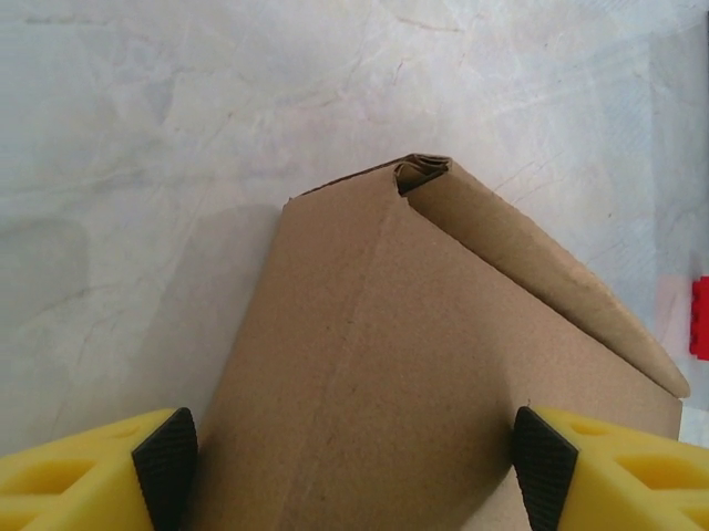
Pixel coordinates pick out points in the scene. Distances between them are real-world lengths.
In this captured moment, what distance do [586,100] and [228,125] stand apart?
20.0 cm

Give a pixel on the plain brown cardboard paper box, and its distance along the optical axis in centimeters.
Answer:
[387,355], 7.4 centimeters

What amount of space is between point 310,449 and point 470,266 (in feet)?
0.158

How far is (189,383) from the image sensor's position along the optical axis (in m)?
0.101

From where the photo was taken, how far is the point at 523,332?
9.9cm

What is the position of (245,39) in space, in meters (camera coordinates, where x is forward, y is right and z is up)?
(0.109, -0.026, 0.058)

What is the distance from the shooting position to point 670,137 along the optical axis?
0.985ft

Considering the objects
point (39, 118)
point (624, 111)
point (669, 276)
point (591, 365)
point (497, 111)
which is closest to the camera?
point (39, 118)

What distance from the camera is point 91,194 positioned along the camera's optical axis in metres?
0.089

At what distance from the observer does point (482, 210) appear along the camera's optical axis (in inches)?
3.40

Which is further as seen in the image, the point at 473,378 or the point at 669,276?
the point at 669,276

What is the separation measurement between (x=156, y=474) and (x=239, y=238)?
0.055 meters

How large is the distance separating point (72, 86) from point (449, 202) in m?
0.079

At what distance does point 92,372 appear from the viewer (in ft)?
0.292

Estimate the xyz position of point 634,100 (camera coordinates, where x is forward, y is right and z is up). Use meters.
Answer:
(0.262, 0.174, 0.102)

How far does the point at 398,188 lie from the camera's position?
8.2cm

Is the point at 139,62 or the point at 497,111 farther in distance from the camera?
the point at 497,111

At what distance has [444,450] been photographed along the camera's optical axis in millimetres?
80
